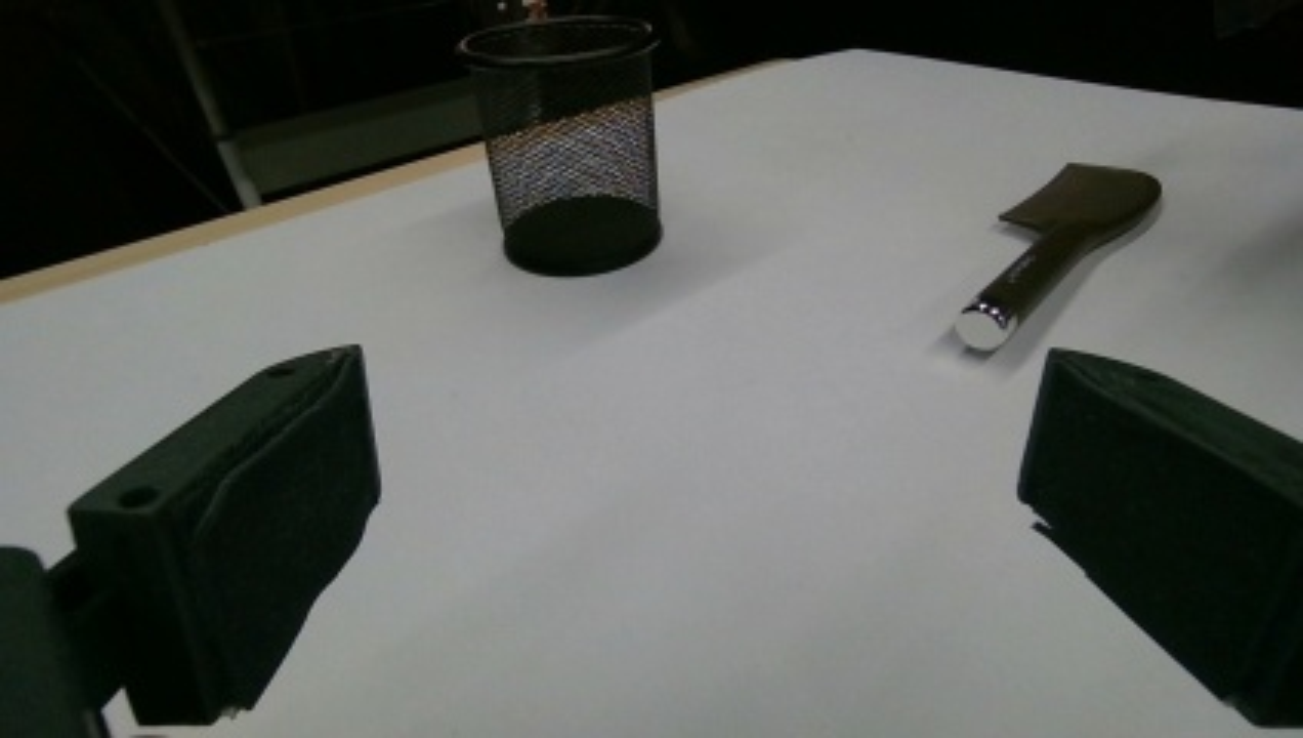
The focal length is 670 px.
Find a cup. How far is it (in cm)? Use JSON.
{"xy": [557, 69], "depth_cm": 27.3}
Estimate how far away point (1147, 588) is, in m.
0.068
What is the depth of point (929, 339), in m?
0.268
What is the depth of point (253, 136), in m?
1.454
